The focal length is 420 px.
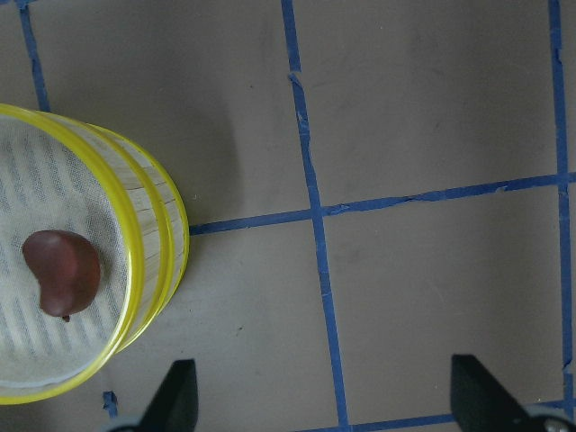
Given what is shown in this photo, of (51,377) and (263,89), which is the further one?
(263,89)

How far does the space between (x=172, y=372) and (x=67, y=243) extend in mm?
230

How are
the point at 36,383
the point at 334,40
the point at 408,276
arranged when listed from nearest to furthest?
the point at 36,383 < the point at 334,40 < the point at 408,276

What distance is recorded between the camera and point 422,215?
40.7cm

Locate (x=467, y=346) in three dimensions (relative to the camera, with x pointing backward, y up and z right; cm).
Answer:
(-43.0, -13.9, 18.0)

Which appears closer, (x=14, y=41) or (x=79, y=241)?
(x=79, y=241)

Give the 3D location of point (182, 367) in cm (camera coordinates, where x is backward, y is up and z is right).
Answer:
(-13.8, -5.1, -3.7)

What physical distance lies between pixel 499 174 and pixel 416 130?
3.57 inches

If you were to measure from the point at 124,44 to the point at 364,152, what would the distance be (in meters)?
0.25

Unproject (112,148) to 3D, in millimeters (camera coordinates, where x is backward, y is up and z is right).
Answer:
(-323, 50, -141)

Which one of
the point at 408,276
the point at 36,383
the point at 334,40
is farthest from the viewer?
the point at 408,276

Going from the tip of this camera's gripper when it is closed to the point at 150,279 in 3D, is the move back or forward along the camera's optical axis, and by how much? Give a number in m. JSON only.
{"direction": "forward", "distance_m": 0.156}

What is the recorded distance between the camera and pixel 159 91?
0.40 metres

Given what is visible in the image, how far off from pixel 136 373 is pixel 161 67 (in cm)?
31.7

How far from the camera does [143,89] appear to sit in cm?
39.6

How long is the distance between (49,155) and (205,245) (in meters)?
0.16

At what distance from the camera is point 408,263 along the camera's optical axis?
1.364 feet

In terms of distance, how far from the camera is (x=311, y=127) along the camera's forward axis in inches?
15.63

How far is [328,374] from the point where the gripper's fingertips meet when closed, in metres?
0.30

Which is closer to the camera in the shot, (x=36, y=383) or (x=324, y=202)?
(x=36, y=383)

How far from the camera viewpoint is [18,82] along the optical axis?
39.7 centimetres

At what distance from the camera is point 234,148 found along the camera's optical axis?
0.40 meters

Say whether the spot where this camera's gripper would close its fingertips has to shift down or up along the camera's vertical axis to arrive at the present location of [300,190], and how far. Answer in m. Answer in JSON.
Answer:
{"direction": "up", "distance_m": 0.082}

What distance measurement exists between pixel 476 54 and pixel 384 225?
0.18 metres

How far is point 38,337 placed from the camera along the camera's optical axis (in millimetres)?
341

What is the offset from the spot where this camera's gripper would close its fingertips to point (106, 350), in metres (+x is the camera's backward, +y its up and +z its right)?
(-0.138, -0.039, -0.145)

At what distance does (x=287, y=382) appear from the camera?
443mm
